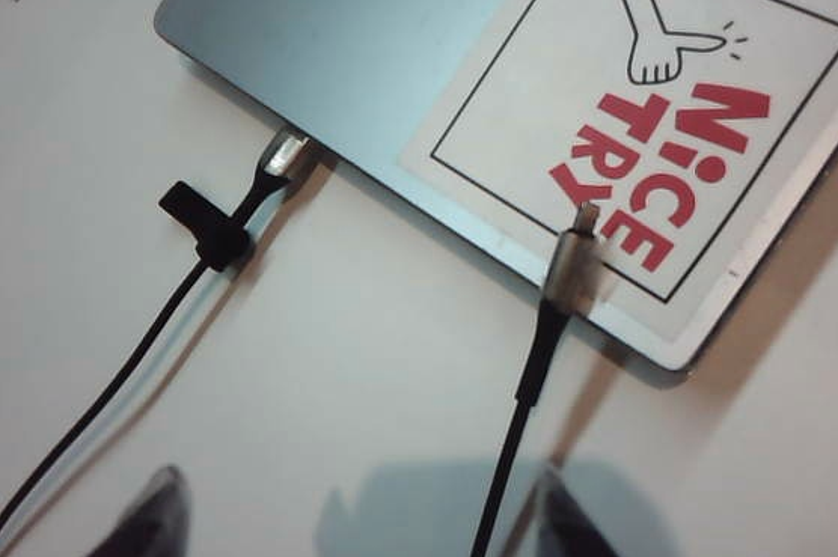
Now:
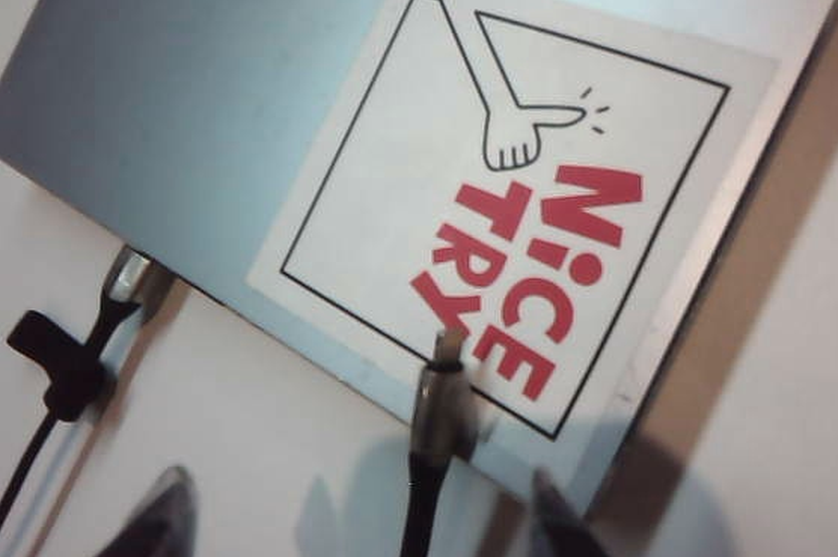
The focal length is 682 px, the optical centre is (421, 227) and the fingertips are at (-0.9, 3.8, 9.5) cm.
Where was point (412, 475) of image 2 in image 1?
[540, 318]
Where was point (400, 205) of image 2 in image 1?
[546, 108]
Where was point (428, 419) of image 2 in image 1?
[564, 271]
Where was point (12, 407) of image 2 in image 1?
[155, 263]
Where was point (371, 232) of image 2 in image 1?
[517, 129]
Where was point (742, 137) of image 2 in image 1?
out of view
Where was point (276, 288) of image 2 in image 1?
[426, 169]
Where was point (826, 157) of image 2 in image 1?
out of view
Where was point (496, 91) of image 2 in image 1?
[646, 18]
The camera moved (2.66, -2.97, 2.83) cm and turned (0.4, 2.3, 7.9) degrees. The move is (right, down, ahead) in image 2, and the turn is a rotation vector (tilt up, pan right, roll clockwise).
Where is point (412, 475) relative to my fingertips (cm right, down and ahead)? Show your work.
In image 1: (540, 318)
Lens distortion: small
With the camera's turn undone = (540, 318) rotated by (-0.4, -2.3, -7.9) degrees = (524, 307)
Shift in y = 307 - 475 = -168 px
Pixels from centre = 307 - 227 = 80 px
Depth = (focal length · move down - pixels from centre · move ahead) / shift = (682 · (-2.97) - 80 · 2.83) / (-168) = (-2025.54 - 226.4) / (-168) = -2251.94 / (-168) = 13.4 cm
Right of the camera = (x - centre x) · depth / focal length = (412 - 421) · 13.4 / 682 = -0.2 cm
Down from the camera = (y - centre y) · depth / focal length = (475 - 227) · 13.4 / 682 = 4.9 cm
From the fingertips = (right, down, depth) - fingertips = (-0.2, 4.9, 13.4) - (-0.9, 3.8, 9.5) = (0.7, 1.1, 3.9) cm
Is that point where the fingertips would close? no
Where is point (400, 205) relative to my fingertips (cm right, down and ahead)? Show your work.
In image 1: (546, 108)
Lens distortion: small
With the camera's turn undone = (546, 108) rotated by (-0.4, -2.3, -7.9) degrees = (501, 100)
Shift in y = 100 - 205 = -105 px
Pixels from centre = 100 - 227 = -127 px
Depth = (focal length · move down - pixels from centre · move ahead) / shift = (682 · (-2.97) - (-127) · 2.83) / (-105) = (-2025.54 - (-359.41)) / (-105) = -1666.13 / (-105) = 15.9 cm
Right of the camera = (x - centre x) · depth / focal length = (400 - 421) · 15.9 / 682 = -0.5 cm
Down from the camera = (y - centre y) · depth / focal length = (205 - 227) · 15.9 / 682 = -0.5 cm
From the fingertips = (right, down, depth) - fingertips = (-0.5, -0.5, 15.9) - (-0.9, 3.8, 9.5) = (0.4, -4.3, 6.4) cm
Is that point where the fingertips would close? no
